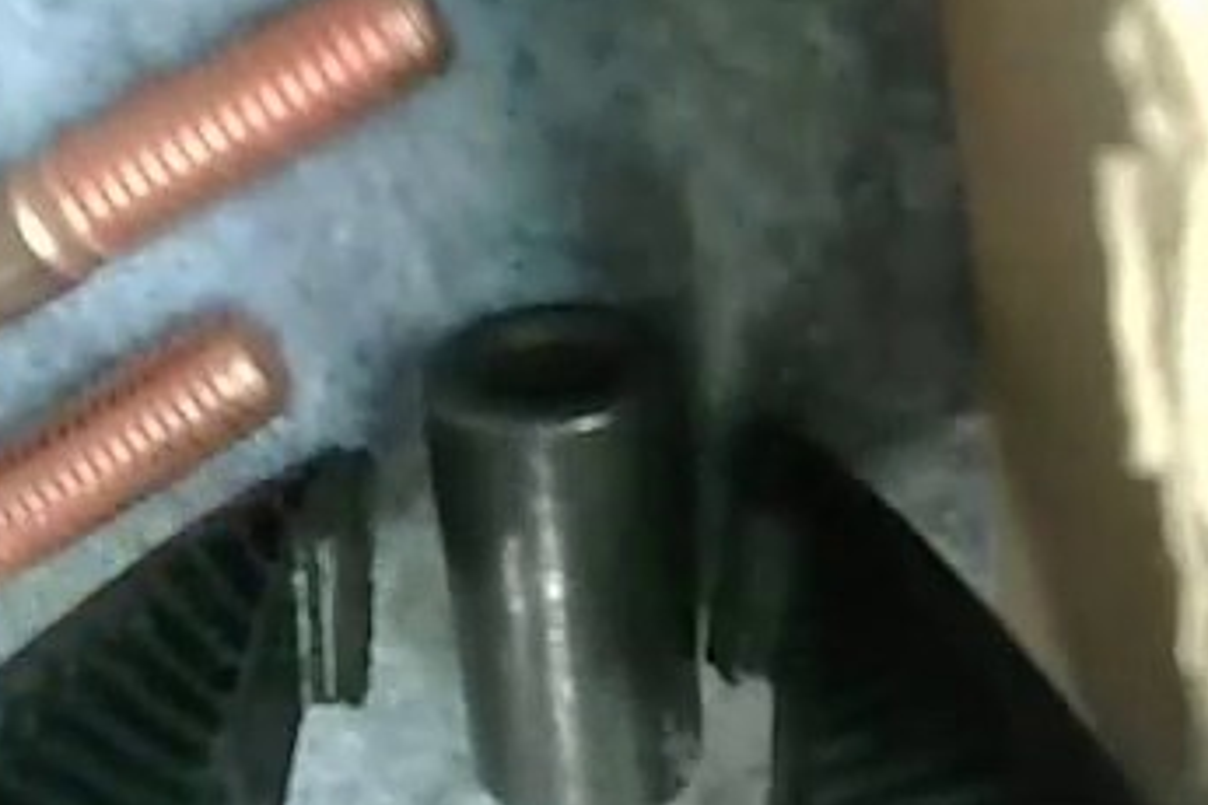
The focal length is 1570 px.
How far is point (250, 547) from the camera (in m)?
0.108
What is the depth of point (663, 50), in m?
0.106
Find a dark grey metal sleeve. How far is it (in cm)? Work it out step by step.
Location: (558, 407)
Edges: (448, 580), (695, 548)
Size in the image = √((695 - 448)² + (580 - 548)²) = 249 px
Physical size ≈ 1.7 cm
Depth = focal length × physical size / size in the image = 1570 × 1.7 / 249 = 10.7 cm
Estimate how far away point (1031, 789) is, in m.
0.082
